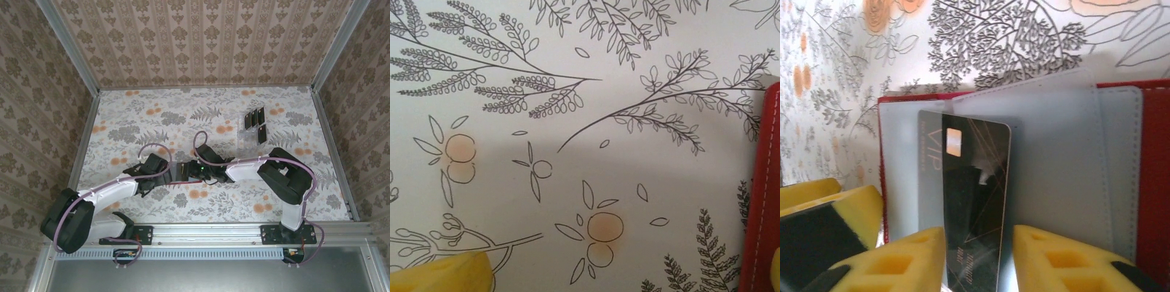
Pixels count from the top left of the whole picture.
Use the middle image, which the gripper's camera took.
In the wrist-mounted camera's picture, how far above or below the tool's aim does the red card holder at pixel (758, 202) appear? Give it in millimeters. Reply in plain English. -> 15 millimetres up in the tool frame.
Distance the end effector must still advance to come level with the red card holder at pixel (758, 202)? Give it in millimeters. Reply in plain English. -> 14 millimetres along the approach axis.
